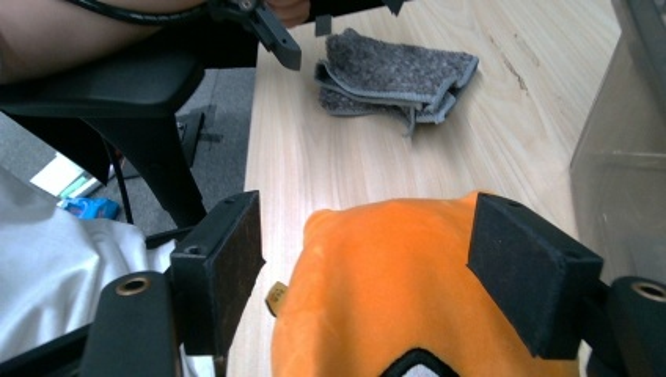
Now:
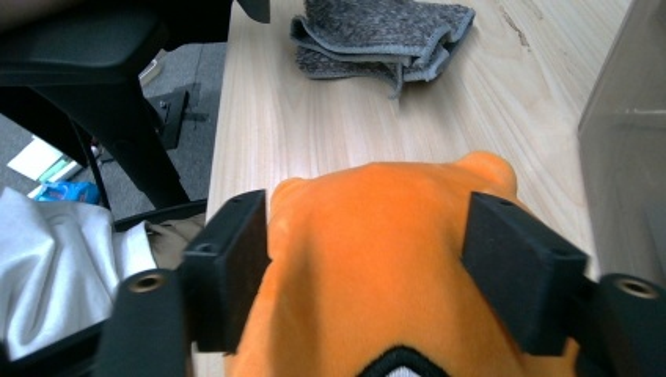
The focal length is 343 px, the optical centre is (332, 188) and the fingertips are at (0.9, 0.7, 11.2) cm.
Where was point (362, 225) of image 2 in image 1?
[385, 254]
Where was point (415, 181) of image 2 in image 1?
[429, 217]
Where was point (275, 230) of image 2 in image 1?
[312, 255]
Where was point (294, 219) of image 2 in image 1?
[328, 246]
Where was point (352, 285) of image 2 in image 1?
[379, 301]
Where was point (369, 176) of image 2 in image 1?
[390, 211]
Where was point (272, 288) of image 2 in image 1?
[313, 303]
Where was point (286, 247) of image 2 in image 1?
[323, 270]
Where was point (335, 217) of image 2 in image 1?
[363, 246]
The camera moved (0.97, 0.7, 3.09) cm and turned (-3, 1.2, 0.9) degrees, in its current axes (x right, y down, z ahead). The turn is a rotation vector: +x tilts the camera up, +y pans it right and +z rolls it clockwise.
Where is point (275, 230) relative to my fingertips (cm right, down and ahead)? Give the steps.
Same point in image 1: (312, 255)
Lens distortion: small
Without the rotation = (312, 255) rotated by (3, -1.2, -0.9) degrees = (306, 237)
Shift in x = 306 - 275 = 31 px
Pixels from centre = 306 - 332 = -26 px
Depth = (focal length * move right - pixels from centre * move ahead) / shift = (343 * 0.97 - (-26) * 3.09) / 31 = (332.71 - (-80.34)) / 31 = 413.05 / 31 = 13.3 cm
Right of the camera = (x - centre x) * depth / focal length = (275 - 332) * 13.3 / 343 = -2.2 cm
Down from the camera = (y - centre y) * depth / focal length = (230 - 188) * 13.3 / 343 = 1.6 cm
From the fingertips = (right, down, depth) - fingertips = (-2.2, 1.6, 13.3) - (0.9, 0.7, 11.2) = (-3.1, 0.9, 2.1) cm
Is that point where the fingertips would close? no
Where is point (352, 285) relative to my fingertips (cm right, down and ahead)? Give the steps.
Same point in image 1: (379, 301)
Lens distortion: small
Without the rotation = (379, 301) rotated by (3, -1.2, -0.9) degrees = (373, 280)
Shift in x = 373 - 352 = 21 px
Pixels from centre = 373 - 332 = 41 px
Depth = (focal length * move right - pixels from centre * move ahead) / shift = (343 * 0.97 - 41 * 3.09) / 21 = (332.71 - 126.69) / 21 = 206.02 / 21 = 9.8 cm
Right of the camera = (x - centre x) * depth / focal length = (352 - 332) * 9.8 / 343 = 0.6 cm
Down from the camera = (y - centre y) * depth / focal length = (285 - 188) * 9.8 / 343 = 2.8 cm
From the fingertips = (right, down, depth) - fingertips = (0.6, 2.8, 9.8) - (0.9, 0.7, 11.2) = (-0.3, 2.1, -1.4) cm
Is that point where the fingertips would close? maybe
